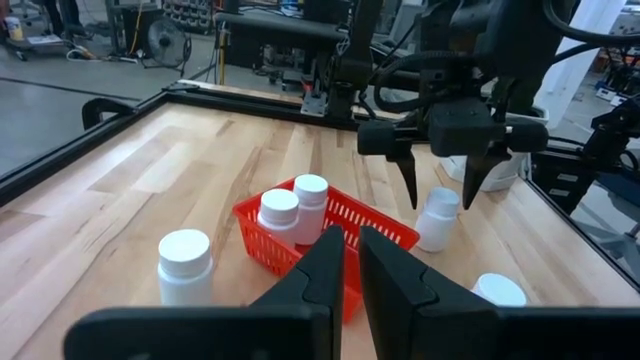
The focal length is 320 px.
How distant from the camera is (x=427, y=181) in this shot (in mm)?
549

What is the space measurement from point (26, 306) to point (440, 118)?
1.211 ft

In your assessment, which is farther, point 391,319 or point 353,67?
point 353,67

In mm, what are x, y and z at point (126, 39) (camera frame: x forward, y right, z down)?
(3755, -2300, -1682)

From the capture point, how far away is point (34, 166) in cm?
38.3

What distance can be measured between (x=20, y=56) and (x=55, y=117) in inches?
68.77

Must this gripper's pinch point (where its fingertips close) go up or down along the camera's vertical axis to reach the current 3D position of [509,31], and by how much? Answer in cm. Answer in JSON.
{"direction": "up", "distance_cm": 12.9}

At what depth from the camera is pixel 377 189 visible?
49.9 cm

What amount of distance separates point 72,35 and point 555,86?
17.977 feet

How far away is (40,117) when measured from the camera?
238.7 centimetres

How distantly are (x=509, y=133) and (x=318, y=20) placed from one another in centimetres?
98.7

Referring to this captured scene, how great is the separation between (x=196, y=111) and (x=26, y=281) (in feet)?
1.464

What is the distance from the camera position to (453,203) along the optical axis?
35.6cm

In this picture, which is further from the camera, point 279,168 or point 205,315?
point 279,168

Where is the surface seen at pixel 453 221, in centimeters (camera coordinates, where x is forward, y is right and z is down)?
(37.0, 15.0, 4.4)

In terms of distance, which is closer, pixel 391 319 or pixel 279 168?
pixel 391 319

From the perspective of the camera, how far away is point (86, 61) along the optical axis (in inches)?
144.67

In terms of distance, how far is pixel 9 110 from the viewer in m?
2.401

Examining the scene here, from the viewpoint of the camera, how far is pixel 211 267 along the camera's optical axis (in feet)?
0.826

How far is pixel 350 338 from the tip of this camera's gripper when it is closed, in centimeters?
19.9

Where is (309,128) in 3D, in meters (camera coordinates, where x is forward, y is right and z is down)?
(0.669, -0.027, -0.112)

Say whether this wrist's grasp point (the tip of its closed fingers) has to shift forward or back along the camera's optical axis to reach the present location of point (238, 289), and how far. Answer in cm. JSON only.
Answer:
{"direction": "forward", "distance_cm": 18.9}

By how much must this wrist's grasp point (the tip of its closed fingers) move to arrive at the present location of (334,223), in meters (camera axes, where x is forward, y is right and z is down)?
(0.259, 0.003, 0.027)

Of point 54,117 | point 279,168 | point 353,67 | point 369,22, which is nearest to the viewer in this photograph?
point 279,168

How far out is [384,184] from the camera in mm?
515

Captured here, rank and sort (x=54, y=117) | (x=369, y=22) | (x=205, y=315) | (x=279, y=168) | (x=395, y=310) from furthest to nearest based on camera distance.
1. (x=54, y=117)
2. (x=369, y=22)
3. (x=279, y=168)
4. (x=395, y=310)
5. (x=205, y=315)

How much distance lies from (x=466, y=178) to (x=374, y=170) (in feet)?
0.666
